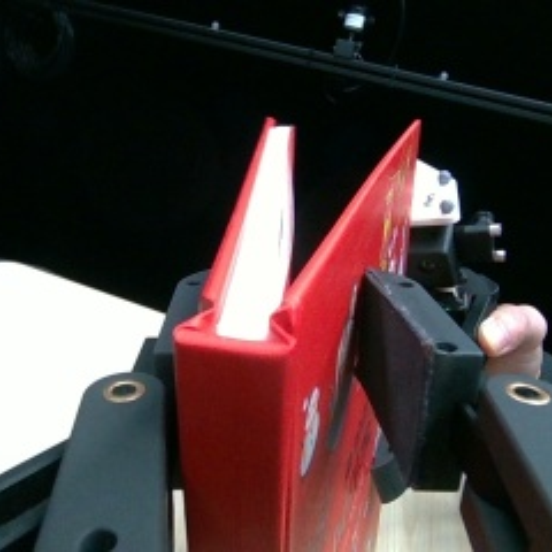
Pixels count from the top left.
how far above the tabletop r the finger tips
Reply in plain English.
The drop is 23.9 cm.
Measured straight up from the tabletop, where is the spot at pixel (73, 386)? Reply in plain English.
Its height is 0.0 cm.
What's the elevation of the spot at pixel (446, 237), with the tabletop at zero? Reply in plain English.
Its height is 23.6 cm.
